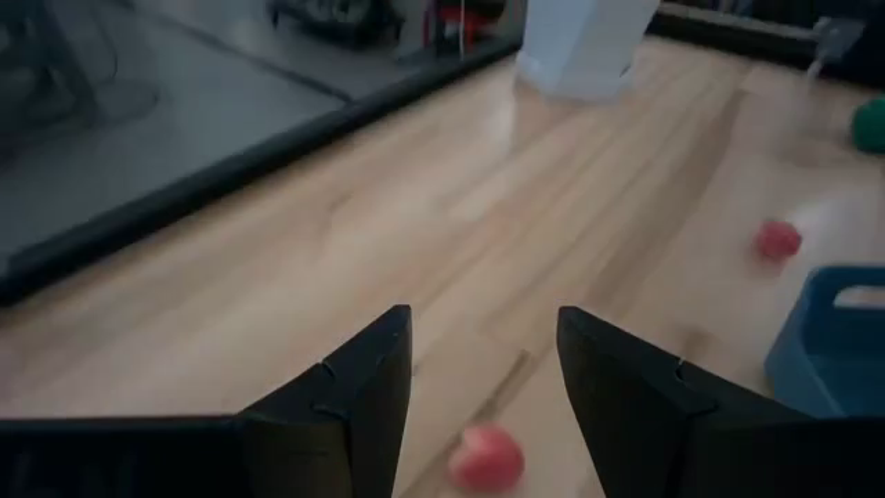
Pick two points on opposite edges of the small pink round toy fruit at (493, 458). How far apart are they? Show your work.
Actual size ≈ 3.1 cm
Endpoints: (451, 458), (523, 458)
Apparent size = 523 - 451 = 72 px
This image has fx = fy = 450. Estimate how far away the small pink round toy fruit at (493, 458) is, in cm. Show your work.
Depth = focal length · actual size / apparent size = 450 · 3.1 / 72 = 19.4 cm
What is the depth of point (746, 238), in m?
0.31
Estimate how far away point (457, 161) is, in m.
0.38
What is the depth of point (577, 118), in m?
0.45
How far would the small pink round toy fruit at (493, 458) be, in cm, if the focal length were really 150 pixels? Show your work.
Depth = focal length · actual size / apparent size = 150 · 3.1 / 72 = 6.5 cm
